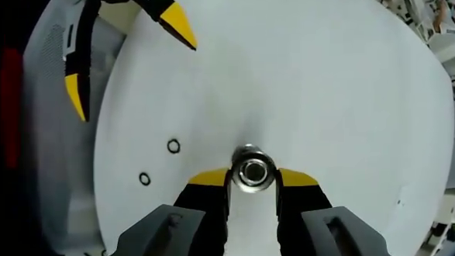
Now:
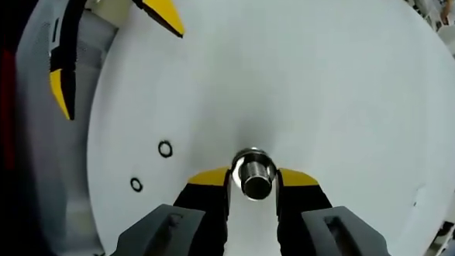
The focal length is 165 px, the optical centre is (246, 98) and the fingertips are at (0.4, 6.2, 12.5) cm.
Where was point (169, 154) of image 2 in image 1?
[177, 150]
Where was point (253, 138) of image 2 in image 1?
[250, 138]
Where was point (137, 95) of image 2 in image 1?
[147, 98]
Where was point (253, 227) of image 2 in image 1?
[252, 225]
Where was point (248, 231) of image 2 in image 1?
[247, 229]
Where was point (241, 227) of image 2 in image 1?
[240, 225]
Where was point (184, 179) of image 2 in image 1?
[187, 177]
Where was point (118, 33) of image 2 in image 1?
[127, 40]
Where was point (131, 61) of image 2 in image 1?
[140, 67]
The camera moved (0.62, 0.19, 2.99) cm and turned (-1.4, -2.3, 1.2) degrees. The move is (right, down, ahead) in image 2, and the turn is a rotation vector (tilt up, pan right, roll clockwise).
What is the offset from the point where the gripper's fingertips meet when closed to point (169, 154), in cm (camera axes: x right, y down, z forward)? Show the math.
Match in image 1: (177, 150)
Lens distortion: too large to triangulate
Depth by eye ≈ 15.2 cm
Right of the camera ≈ -8.1 cm
Down from the camera ≈ 5.9 cm
Offset = (right, down, depth) − fingertips = (-8.1, 5.9, 15.2) − (0.4, 6.2, 12.5) = (-8.5, -0.3, 2.7) cm
Between the fingers? no
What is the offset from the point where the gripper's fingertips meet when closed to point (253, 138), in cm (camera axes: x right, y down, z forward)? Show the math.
Match in image 1: (250, 138)
Lens distortion: small
With the camera's turn undone = (250, 138) rotated by (1.4, 2.3, -1.2) degrees = (257, 134)
Parallax in x = 257 − 253 = 4 px, too small to triangulate
Depth by eye ≈ 15.8 cm
Right of the camera = (x − centre x) × depth ÷ focal length = (253 − 246) × 15.8 ÷ 165 = 0.7 cm
Down from the camera = (y − centre y) × depth ÷ focal length = (138 − 98) × 15.8 ÷ 165 = 3.8 cm
Offset = (right, down, depth) − fingertips = (0.7, 3.8, 15.8) − (0.4, 6.2, 12.5) = (0.3, -2.4, 3.3) cm
Between the fingers? no
